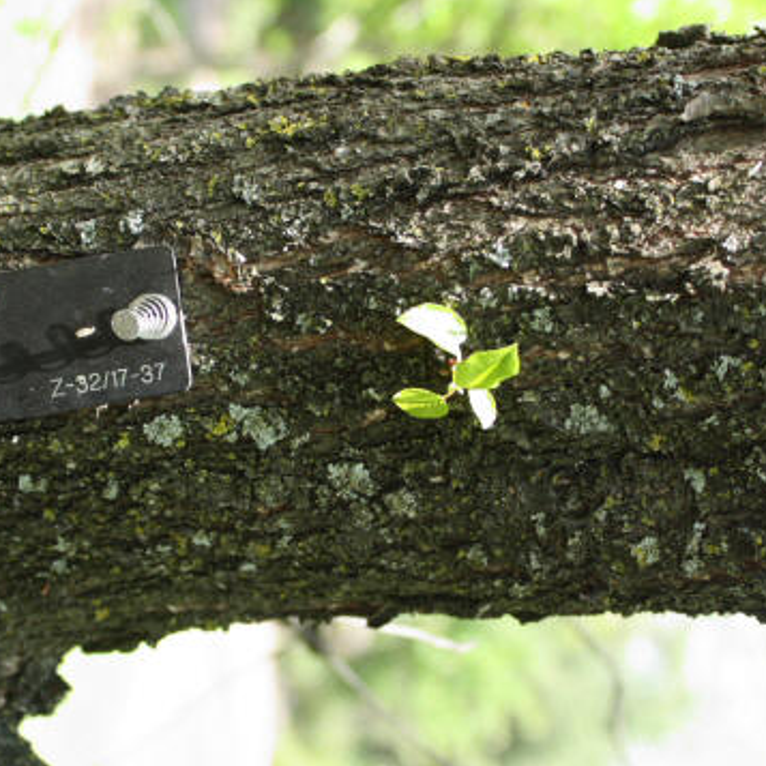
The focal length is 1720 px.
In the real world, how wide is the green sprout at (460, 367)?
~1.1 in
